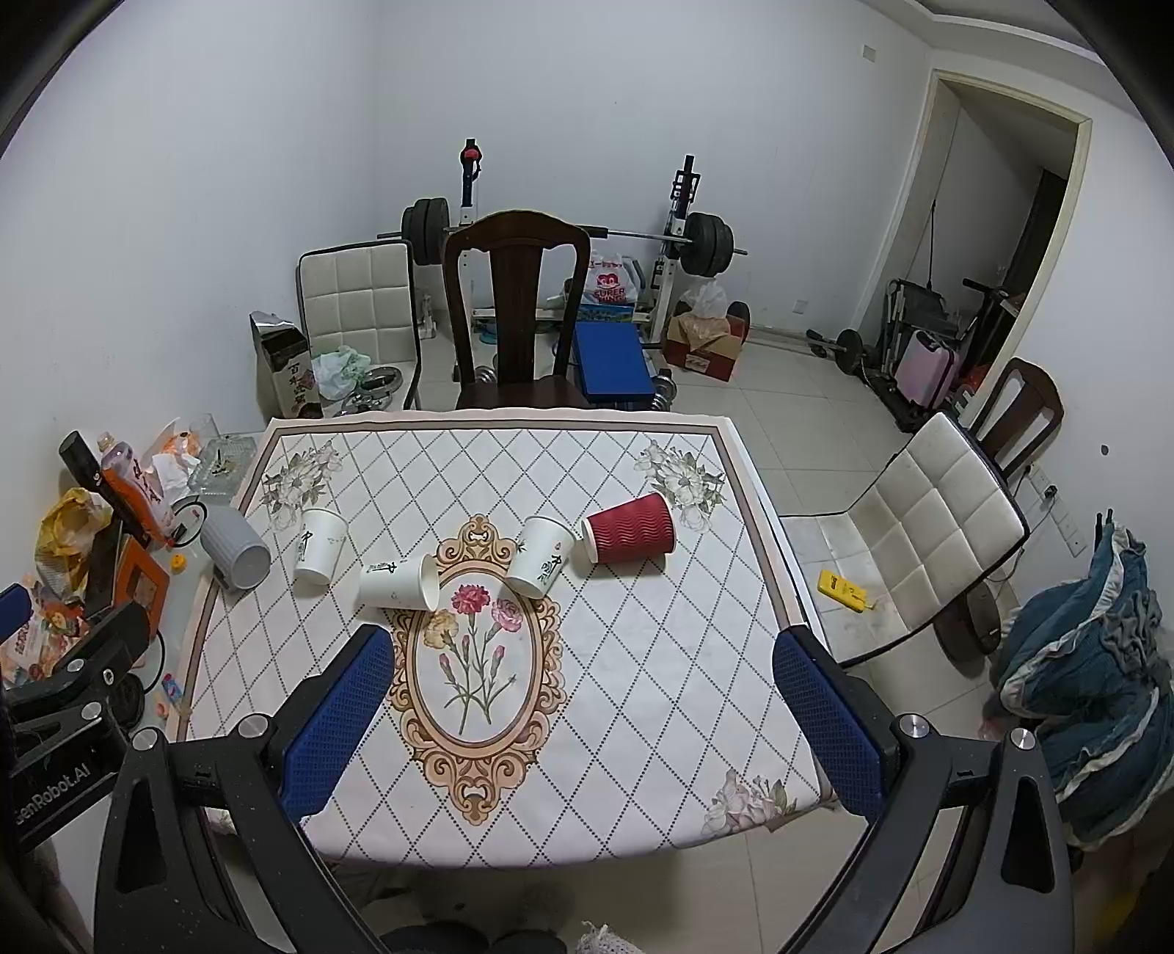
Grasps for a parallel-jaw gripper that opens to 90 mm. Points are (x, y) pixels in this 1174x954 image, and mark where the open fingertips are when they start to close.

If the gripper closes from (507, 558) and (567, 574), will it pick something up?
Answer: Yes

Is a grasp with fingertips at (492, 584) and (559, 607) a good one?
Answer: No

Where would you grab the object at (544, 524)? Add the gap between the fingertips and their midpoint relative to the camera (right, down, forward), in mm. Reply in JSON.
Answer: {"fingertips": [[509, 550], [569, 569]], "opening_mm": 82, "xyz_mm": [-57, 79, 578]}

